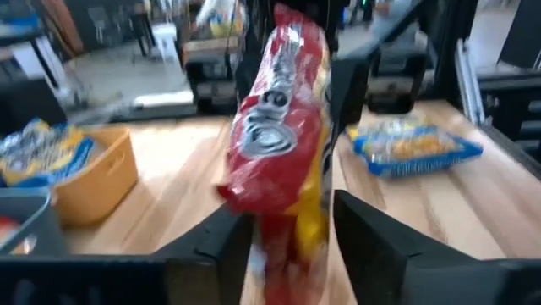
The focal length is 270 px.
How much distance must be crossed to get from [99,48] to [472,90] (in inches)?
255.32

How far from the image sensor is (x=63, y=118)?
3188 millimetres

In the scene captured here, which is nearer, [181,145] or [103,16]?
[181,145]

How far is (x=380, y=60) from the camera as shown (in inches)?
7.97

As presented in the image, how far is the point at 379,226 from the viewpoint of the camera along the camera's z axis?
7.4cm

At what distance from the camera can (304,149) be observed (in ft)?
0.247

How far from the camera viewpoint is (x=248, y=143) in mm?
73

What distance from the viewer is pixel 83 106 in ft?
11.698

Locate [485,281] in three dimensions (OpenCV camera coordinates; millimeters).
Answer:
(32, 19, 40)

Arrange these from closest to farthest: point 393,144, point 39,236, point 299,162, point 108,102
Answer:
point 299,162 → point 39,236 → point 393,144 → point 108,102

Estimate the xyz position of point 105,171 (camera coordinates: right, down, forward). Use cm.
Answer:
(-21.5, 2.1, 35.0)

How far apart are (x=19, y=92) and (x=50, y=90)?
0.372 meters

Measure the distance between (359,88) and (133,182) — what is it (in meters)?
0.363

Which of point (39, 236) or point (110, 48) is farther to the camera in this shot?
point (110, 48)

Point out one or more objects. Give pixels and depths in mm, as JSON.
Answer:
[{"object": "packet", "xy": [279, 145], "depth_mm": 74}]

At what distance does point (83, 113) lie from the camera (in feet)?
10.969

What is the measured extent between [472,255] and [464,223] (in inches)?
1.66

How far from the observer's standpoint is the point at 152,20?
5360 mm
